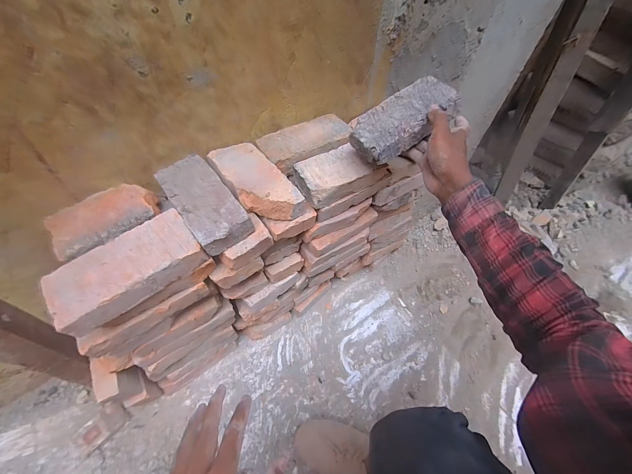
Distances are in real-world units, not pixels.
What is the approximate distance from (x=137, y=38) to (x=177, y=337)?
0.48 meters

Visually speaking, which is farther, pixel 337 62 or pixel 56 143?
pixel 337 62

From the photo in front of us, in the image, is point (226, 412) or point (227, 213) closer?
point (227, 213)

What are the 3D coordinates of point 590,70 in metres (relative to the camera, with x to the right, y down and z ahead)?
(0.867, -0.527, 0.867)

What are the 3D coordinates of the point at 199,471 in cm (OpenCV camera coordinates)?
(-10.3, 20.7, 24.2)

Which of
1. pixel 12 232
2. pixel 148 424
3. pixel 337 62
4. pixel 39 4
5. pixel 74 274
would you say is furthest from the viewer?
pixel 148 424

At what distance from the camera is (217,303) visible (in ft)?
1.76

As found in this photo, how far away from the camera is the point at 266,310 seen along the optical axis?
62.8cm

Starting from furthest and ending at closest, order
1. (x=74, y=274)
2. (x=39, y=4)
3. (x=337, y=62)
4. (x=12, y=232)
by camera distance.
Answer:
1. (x=337, y=62)
2. (x=12, y=232)
3. (x=74, y=274)
4. (x=39, y=4)

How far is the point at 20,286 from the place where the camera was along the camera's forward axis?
468 millimetres

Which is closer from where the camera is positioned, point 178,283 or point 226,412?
point 178,283

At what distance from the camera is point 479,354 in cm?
75.1

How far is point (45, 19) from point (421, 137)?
49.2cm

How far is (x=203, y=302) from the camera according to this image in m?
0.52

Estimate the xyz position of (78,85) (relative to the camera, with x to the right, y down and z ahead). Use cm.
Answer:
(-29.4, -18.8, 34.0)

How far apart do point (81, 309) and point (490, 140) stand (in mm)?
1551

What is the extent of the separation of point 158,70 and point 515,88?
134.2 cm

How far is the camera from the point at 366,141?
0.43 m

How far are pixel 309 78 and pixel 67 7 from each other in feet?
1.14

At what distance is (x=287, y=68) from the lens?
19.16 inches

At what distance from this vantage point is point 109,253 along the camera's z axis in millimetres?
382

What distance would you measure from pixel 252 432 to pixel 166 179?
0.57 m

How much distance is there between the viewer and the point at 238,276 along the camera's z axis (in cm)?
47.7
